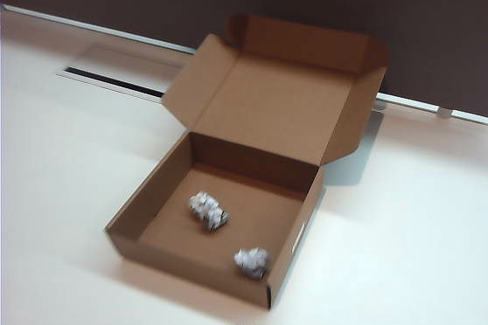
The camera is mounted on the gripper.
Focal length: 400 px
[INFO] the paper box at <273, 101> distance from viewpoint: 59 centimetres
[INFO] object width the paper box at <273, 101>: 23 centimetres
